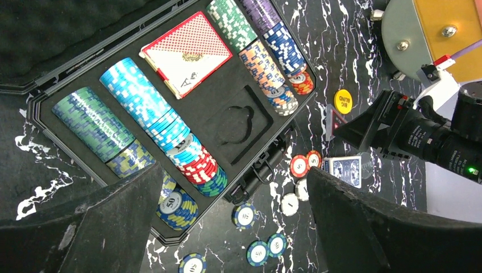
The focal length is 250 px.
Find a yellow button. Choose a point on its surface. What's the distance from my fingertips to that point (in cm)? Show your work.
Where the fingertips would meet: at (232, 168), depth ≈ 14.9 cm
Yellow button: at (344, 102), depth ≈ 49.9 cm
Forward = object depth − fingertip depth = 49.9 − 14.9 = 35.0 cm
Right of the fingertips ≈ 22.2 cm
Down from the fingertips ≈ -9.3 cm
Straight-line distance = √(forward² + right² + down²) = √(35.0² + 22.2² + (-9.3)²) = 42.5 cm
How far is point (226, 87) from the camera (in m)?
0.314
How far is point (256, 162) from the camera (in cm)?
36.5
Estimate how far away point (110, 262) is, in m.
0.088
